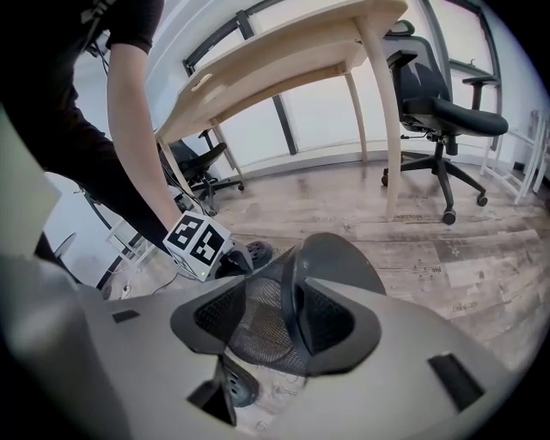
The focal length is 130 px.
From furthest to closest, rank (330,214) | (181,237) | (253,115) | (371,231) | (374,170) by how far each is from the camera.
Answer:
1. (253,115)
2. (374,170)
3. (330,214)
4. (371,231)
5. (181,237)

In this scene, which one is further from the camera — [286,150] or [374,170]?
[286,150]

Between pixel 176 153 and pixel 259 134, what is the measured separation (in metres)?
0.929

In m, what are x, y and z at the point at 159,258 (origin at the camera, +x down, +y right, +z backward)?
(0.338, -0.959, -0.844)

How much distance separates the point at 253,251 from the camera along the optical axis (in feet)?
1.745

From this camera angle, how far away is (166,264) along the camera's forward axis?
0.749 meters

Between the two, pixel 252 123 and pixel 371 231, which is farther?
pixel 252 123

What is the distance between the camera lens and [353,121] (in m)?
0.948

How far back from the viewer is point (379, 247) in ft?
1.328

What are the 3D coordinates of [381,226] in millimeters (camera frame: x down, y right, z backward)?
(37, 451, -462)

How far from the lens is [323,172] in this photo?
38.38 inches

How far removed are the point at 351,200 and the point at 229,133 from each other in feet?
5.165

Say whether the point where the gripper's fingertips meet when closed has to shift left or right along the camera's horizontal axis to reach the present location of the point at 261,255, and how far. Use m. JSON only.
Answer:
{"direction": "left", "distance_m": 0.047}

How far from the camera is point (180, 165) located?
80.8 cm

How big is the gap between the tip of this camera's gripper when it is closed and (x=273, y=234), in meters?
0.559

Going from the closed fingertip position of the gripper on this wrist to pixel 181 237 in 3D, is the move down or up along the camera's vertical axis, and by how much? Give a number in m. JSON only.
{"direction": "up", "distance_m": 0.023}

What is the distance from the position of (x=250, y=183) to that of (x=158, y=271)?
1147mm

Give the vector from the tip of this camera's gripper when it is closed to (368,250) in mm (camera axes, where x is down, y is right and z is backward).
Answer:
(69, 355, -309)

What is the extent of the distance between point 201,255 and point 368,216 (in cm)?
64.4

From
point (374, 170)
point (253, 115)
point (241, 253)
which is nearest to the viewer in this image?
point (241, 253)

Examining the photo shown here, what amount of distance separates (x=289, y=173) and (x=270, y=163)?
315 mm

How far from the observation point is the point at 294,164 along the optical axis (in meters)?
1.182

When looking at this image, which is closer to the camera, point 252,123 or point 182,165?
point 182,165

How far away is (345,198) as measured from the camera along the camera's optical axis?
67.2cm

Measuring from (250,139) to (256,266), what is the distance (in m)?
1.466

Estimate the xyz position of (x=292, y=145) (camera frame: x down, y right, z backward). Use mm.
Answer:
(-774, 190, -1284)

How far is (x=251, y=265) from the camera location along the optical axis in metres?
0.313
